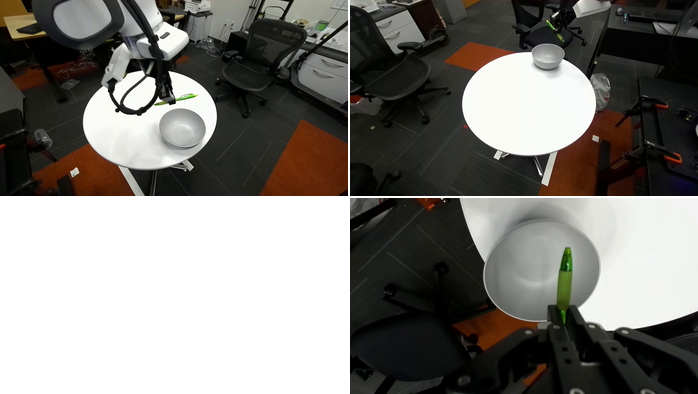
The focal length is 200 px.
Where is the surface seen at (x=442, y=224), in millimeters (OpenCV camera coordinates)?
(-434, -374, 1041)

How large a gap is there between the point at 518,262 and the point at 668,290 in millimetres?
303

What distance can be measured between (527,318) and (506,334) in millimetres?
1328

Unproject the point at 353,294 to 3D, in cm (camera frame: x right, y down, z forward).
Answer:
(-110.7, -1.2, 128.3)

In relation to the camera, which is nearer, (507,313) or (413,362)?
(507,313)

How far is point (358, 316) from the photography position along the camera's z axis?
139.4cm

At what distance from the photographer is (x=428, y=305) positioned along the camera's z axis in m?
1.36

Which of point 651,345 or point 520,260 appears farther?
point 520,260

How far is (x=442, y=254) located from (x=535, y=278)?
3.123 feet

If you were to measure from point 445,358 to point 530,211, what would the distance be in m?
0.90

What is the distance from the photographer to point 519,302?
34.4 cm

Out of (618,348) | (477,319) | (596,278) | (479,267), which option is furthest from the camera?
(477,319)

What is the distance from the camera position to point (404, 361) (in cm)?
97.2

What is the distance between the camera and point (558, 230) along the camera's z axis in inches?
11.89

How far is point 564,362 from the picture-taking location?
0.289ft

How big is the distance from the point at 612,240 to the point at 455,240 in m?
0.95

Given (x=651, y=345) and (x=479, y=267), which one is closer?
(x=651, y=345)

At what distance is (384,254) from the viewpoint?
3.686 ft

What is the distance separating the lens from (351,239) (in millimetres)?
1060

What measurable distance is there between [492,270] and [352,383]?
8.218 ft

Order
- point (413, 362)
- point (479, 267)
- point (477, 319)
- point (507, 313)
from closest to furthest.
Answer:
point (507, 313)
point (413, 362)
point (479, 267)
point (477, 319)

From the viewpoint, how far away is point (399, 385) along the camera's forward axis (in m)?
1.77

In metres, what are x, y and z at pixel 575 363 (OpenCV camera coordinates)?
(0.022, 0.029, 0.087)
